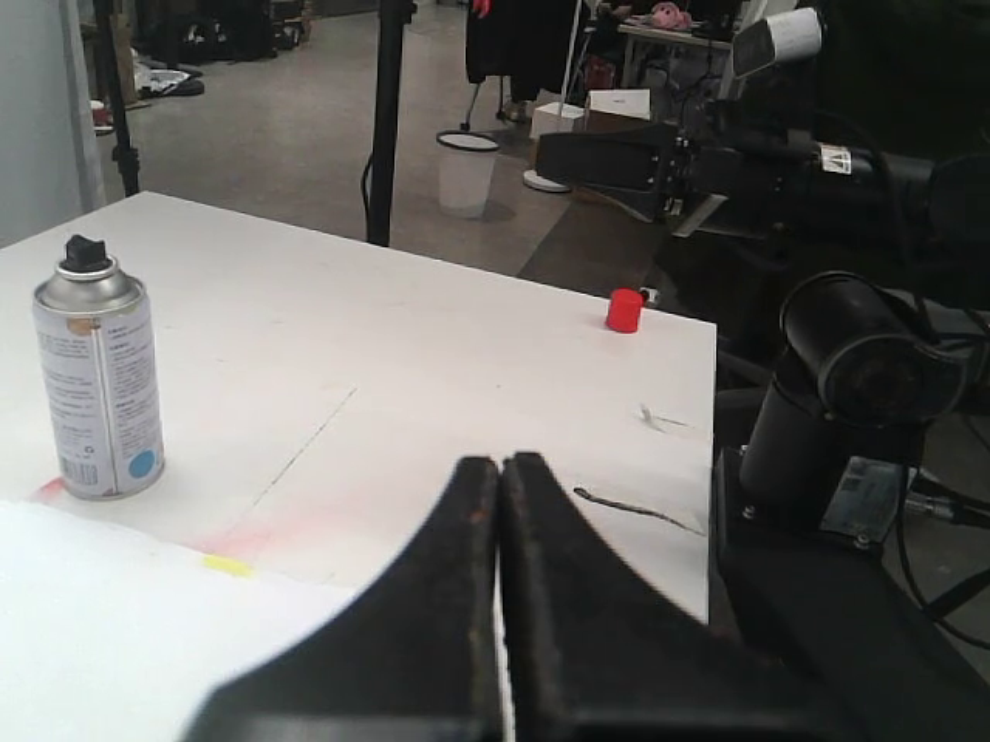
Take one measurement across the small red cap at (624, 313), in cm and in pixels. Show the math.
True size ≈ 4.4 cm
Opposite edges: (621, 332), (629, 289)
Size in pixels = sqrt((629 - 621)^2 + (332 - 289)^2) = 44 px
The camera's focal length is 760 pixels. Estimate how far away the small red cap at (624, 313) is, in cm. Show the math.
Distance = focal length * true size / size in pixels = 760 * 4.4 / 44 = 76.0 cm
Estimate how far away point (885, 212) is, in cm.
39.3
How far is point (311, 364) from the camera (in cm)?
64.9
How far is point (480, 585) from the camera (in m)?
0.08
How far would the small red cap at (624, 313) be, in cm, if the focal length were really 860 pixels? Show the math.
Distance = focal length * true size / size in pixels = 860 * 4.4 / 44 = 86.0 cm
